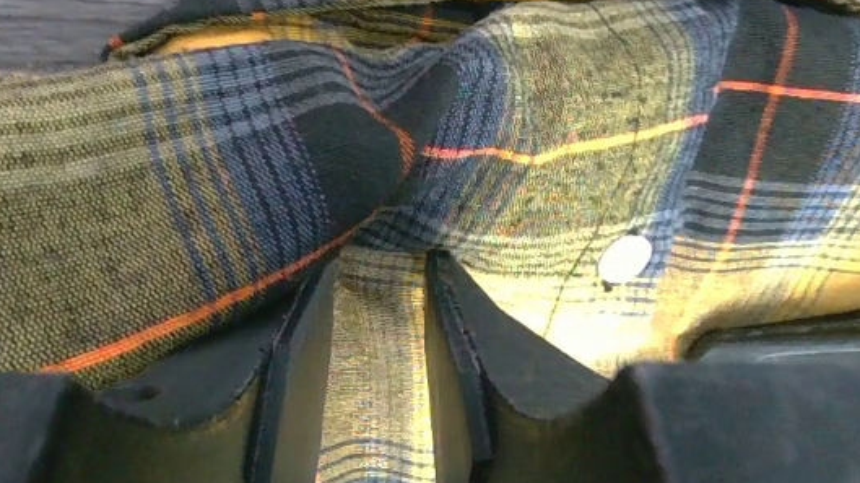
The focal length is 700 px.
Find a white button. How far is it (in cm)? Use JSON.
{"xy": [626, 256], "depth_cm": 15.6}
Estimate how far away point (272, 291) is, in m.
0.10
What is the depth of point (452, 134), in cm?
11.8
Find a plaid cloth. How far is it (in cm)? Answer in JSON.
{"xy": [503, 73], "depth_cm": 12.2}
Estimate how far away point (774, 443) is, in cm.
3.2
